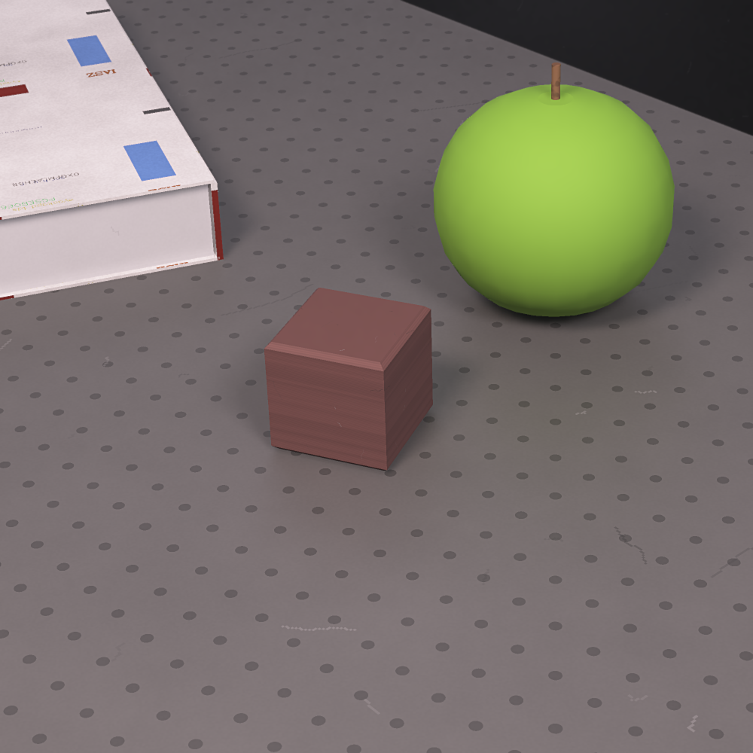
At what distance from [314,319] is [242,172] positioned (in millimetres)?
164

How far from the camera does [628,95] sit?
0.671m

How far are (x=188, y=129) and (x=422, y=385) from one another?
21.1 centimetres

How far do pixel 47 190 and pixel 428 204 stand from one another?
0.125m

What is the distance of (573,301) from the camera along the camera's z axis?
514 mm

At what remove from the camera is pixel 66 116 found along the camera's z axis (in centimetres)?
60.2

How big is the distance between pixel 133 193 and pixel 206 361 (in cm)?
6.4

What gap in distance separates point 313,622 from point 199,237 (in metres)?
0.182

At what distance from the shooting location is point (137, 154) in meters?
0.575

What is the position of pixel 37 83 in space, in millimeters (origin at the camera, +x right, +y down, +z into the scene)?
(-116, -100, 626)

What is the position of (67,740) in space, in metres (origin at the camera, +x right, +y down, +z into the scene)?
(-0.066, 0.078, 0.392)

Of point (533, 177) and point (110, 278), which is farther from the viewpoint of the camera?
point (110, 278)

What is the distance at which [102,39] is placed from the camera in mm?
659

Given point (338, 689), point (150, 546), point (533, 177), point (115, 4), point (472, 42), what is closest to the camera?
point (338, 689)

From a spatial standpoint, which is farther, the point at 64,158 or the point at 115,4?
the point at 115,4

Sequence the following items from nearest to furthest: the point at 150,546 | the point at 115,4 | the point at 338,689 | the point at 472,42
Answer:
the point at 338,689, the point at 150,546, the point at 472,42, the point at 115,4

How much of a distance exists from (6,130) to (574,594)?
0.268 m

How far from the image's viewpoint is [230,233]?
588mm

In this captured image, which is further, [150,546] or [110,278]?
[110,278]

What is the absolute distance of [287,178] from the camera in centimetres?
62.0

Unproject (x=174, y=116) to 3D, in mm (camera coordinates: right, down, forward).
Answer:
(-66, -85, 600)

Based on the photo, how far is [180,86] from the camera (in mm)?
691

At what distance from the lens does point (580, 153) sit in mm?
498
